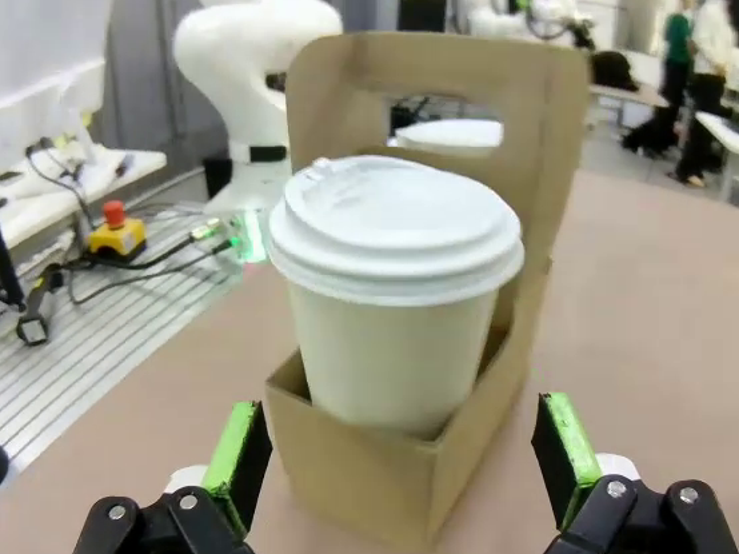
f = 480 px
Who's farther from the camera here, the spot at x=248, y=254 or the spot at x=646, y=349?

the spot at x=248, y=254

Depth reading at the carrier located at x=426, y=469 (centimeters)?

18.0 centimeters

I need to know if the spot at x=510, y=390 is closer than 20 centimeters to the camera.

no

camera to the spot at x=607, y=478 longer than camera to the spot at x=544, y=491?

no

